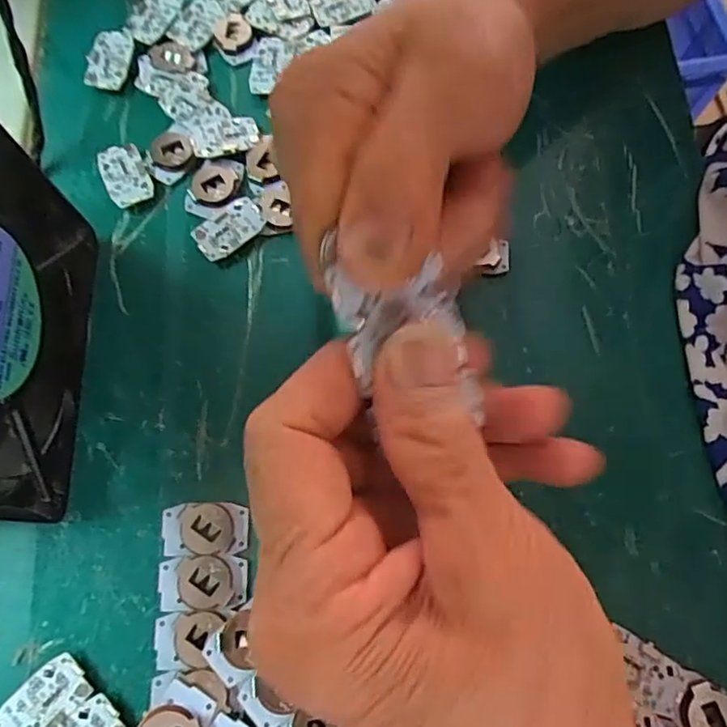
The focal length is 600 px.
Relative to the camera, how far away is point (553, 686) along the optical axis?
0.379ft

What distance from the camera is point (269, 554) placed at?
0.128 meters

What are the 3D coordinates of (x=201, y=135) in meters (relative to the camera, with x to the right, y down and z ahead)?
(-0.070, -0.099, 0.258)

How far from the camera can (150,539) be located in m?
0.216

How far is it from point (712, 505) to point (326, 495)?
0.541 ft

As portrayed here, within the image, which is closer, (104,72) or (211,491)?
(211,491)

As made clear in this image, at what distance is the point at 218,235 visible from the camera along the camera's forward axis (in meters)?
0.246

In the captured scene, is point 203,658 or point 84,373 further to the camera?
point 84,373

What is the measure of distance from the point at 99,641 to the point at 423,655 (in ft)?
0.460

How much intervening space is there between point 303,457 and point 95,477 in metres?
0.125

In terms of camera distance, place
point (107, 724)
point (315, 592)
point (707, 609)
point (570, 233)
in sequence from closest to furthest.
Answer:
1. point (315, 592)
2. point (107, 724)
3. point (707, 609)
4. point (570, 233)

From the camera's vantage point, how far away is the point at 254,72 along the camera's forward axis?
0.270 m

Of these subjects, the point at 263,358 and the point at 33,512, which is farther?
the point at 263,358

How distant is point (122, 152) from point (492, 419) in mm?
200

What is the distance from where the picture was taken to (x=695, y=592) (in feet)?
0.711

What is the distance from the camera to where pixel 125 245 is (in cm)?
25.0

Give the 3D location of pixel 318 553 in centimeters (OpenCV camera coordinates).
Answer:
(-0.9, 4.0, 12.5)

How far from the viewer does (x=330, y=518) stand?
0.130 m

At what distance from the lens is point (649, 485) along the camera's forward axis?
224mm

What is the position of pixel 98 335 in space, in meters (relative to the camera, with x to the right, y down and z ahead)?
(-0.106, -0.011, 0.238)

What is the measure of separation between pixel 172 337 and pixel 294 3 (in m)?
0.170

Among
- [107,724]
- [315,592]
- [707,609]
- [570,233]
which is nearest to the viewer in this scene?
[315,592]
